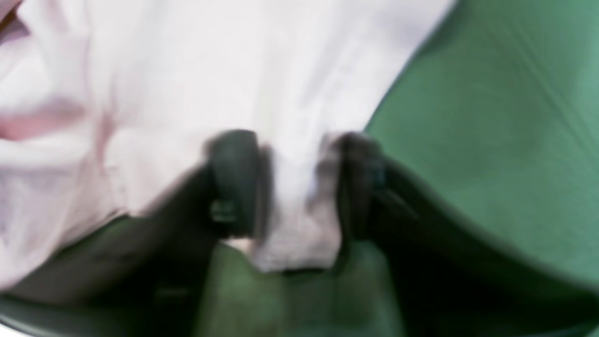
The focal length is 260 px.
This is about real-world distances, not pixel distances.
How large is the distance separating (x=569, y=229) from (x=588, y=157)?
0.093 ft

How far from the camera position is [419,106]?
4.24 inches

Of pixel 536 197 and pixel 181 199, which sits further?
pixel 536 197

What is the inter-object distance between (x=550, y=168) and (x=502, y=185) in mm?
18

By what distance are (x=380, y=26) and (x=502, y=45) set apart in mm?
51

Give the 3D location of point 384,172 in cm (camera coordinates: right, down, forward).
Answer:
(2.7, 0.1, 8.2)

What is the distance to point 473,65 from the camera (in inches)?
4.16

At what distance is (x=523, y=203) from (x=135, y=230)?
13.1cm

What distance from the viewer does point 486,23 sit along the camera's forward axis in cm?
10.6

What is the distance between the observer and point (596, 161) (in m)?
0.094

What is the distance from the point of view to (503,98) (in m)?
0.102

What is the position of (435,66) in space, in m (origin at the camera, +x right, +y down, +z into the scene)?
(0.057, -0.043, 0.108)

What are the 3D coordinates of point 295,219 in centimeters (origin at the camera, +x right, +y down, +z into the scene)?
(-0.2, 2.0, 9.9)

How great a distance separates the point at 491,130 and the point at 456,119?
0.045ft

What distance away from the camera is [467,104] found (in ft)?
0.343

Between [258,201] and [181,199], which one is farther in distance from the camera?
[258,201]

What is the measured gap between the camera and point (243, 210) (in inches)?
3.58

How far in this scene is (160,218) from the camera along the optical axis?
6.9 centimetres

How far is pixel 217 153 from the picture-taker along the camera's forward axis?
0.279 feet
